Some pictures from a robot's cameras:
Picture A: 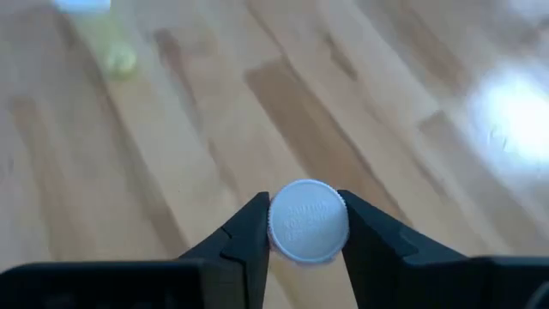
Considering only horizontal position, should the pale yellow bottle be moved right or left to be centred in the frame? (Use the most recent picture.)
right
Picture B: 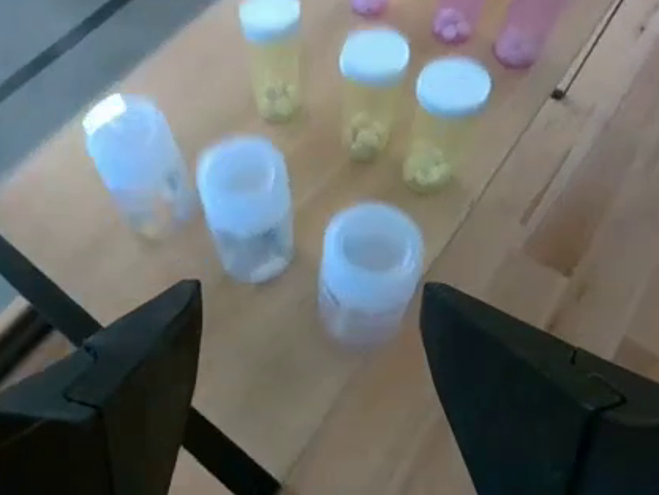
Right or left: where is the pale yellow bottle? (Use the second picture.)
right
